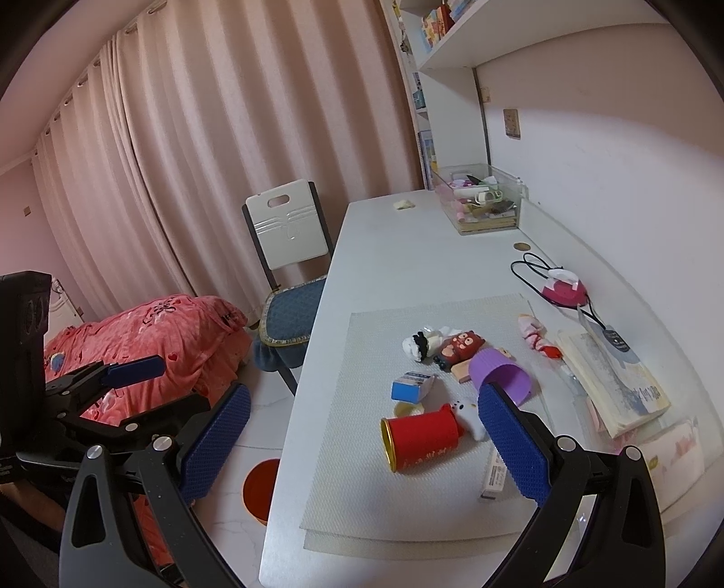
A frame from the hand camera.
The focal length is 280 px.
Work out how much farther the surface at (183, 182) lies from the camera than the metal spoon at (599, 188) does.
no metal spoon in view
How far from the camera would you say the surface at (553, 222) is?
20.1 inches
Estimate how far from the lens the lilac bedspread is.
no lilac bedspread visible
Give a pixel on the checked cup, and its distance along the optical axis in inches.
not found
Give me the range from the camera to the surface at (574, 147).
14.1 inches
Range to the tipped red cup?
10.7 inches
